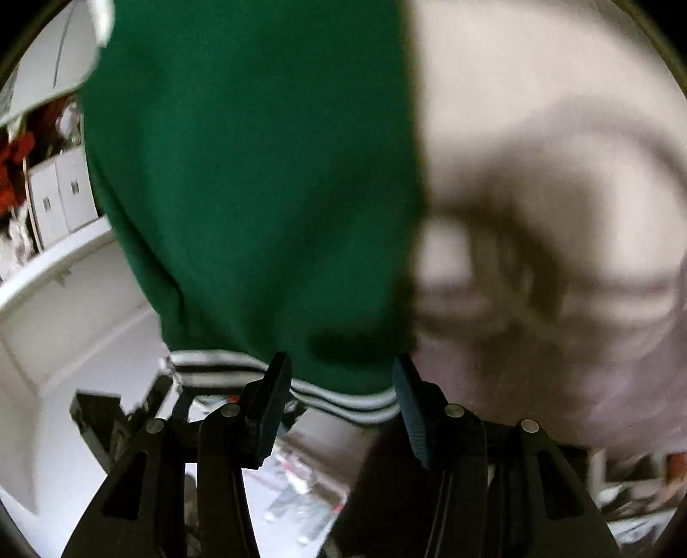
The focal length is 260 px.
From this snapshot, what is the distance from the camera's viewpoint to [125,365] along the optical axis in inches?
62.57

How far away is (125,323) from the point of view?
1904 millimetres

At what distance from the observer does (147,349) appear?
1786 millimetres

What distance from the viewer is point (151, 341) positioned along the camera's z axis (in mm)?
1862

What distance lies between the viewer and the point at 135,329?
193.3 centimetres

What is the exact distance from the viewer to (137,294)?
2.02 meters

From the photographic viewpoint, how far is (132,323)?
6.445ft
